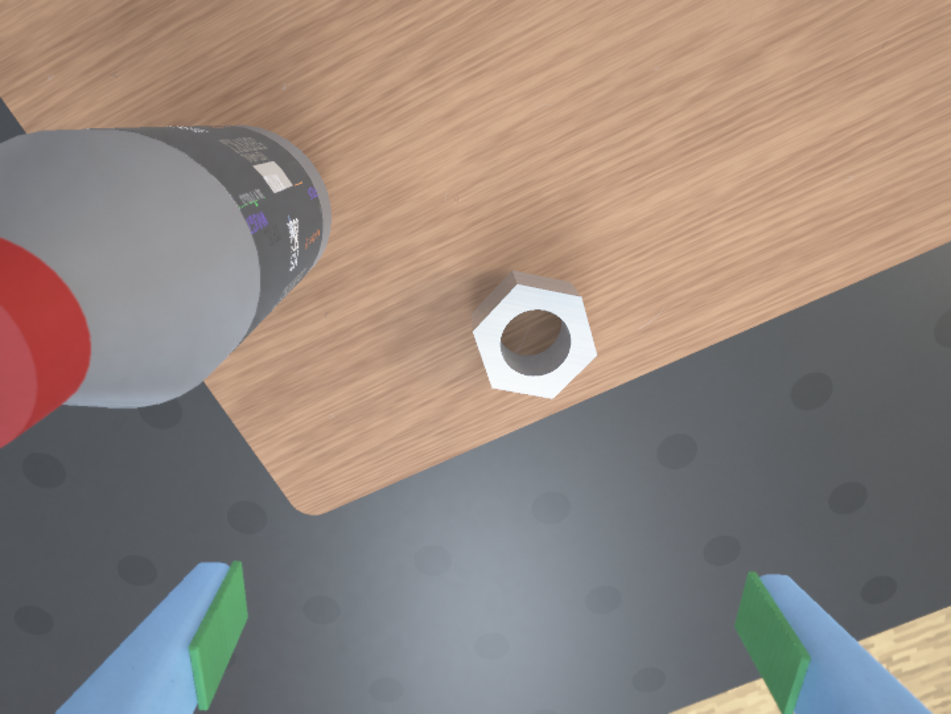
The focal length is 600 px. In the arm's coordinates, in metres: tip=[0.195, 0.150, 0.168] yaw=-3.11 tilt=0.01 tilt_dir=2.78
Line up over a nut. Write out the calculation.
Nut: at (544, 364)
Going straight down, the gripper lands at: (476, 365)
Offset right in the picture ≈ 0.024 m
Offset up in the picture ≈ 0.006 m
Picture right, in the arm's axes = (cos(yaw), sin(yaw)) = (cos(-3.11), sin(-3.11)) = (-1.000, -0.032)
Picture up, in the arm's axes = (-sin(yaw), cos(yaw)) = (0.032, -1.000)
Move = offset right * picture right + offset up * picture up = 0.024 * (-1.000, -0.032) + 0.006 * (0.032, -1.000) = (-0.024, -0.007) m
New position = tip + move = (0.195, 0.150) + (-0.024, -0.007) = (0.171, 0.143) m
Length of the move = sqrt((-0.024)^2 + (-0.007)^2) = 0.025 m
Lined up to begin with (within 0.02 m)? 0.025 >= 0.02, so no
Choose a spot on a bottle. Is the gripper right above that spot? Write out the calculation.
Bottle: at (143, 258)
Going straight down, the gripper lands at: (476, 365)
Offset right in the picture ≈ -0.063 m
Offset up in the picture ≈ 0.064 m
Picture right, in the arm's axes = (cos(yaw), sin(yaw)) = (cos(-3.11), sin(-3.11)) = (-1.000, -0.032)
Picture up, in the arm's axes = (-sin(yaw), cos(yaw)) = (0.032, -1.000)
Move = offset right * picture right + offset up * picture up = -0.063 * (-1.000, -0.032) + 0.064 * (0.032, -1.000) = (0.065, -0.062) m
New position = tip + move = (0.195, 0.150) + (0.065, -0.062) = (0.260, 0.088) m
Length of the move = sqrt(0.065^2 + (-0.062)^2) = 0.090 m
Lined up (within 0.02 m)? 0.090 >= 0.02, so no
